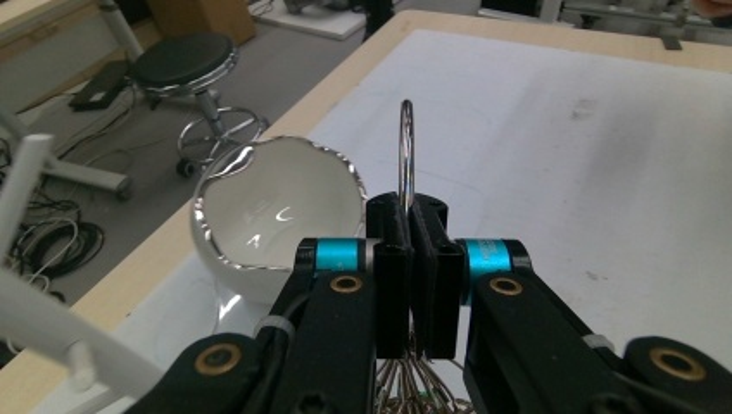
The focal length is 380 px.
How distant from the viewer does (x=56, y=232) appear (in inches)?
51.28

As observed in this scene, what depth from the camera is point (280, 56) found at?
2051 millimetres

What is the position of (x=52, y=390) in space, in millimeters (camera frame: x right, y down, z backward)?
(-249, 146, -296)

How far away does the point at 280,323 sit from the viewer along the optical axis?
0.219 ft

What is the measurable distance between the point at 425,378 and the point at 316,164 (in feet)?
0.81

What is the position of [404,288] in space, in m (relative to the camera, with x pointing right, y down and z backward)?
(0.008, 0.018, -0.082)

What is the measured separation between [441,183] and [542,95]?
0.21 metres

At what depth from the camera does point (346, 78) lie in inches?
23.36

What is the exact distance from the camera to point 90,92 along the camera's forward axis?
188.7 centimetres

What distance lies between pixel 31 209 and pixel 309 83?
1.24 m

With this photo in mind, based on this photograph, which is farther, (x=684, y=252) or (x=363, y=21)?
(x=363, y=21)

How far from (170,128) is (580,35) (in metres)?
1.65

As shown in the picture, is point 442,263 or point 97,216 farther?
point 97,216

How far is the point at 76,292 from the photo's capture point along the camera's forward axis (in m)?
1.15

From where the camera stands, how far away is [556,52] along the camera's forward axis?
548 mm

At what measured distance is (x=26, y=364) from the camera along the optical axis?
33.0cm

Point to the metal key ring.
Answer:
[406,156]
